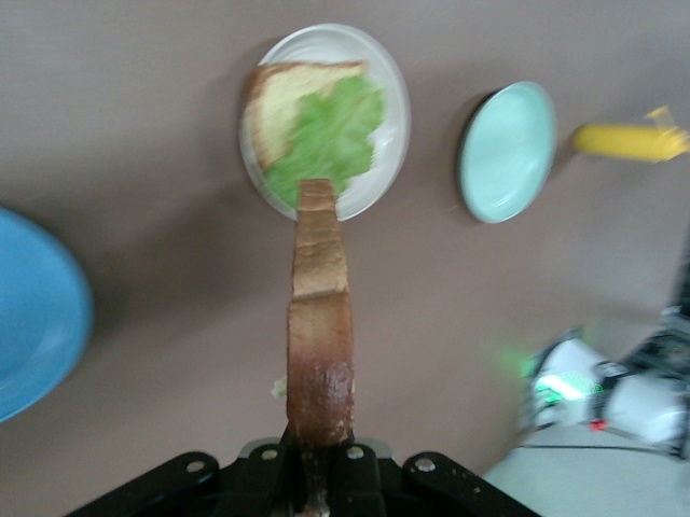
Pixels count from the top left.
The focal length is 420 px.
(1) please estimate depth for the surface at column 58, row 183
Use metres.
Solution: 0.34 m
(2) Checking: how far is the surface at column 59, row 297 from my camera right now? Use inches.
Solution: 14 in
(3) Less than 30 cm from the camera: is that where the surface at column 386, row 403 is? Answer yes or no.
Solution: no
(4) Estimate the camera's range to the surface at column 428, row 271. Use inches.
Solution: 25 in
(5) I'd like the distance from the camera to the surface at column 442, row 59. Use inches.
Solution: 21 in
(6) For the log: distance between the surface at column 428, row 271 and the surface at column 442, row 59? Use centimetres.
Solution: 29 cm
